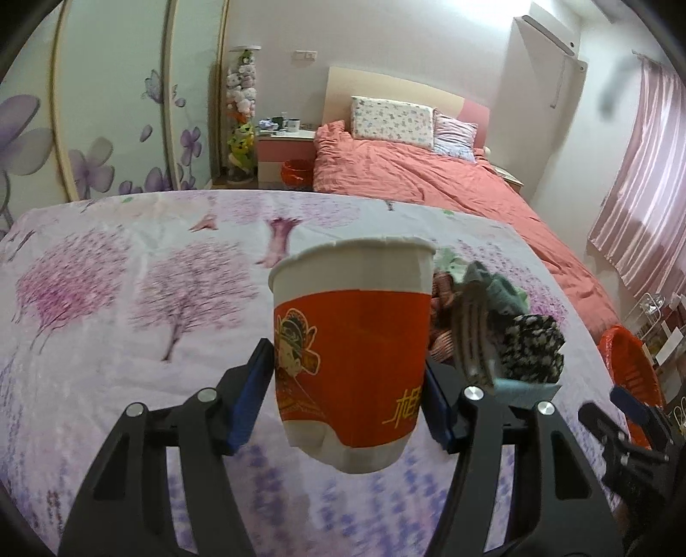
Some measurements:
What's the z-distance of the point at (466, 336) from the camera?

0.18 m.

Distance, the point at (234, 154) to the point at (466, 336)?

2.07 m.

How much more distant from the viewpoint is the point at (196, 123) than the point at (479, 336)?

1.14 m.

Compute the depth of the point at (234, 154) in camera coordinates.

1.74 m.

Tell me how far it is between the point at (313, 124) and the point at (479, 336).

2.11 m.

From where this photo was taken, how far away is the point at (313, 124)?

1.82 m.

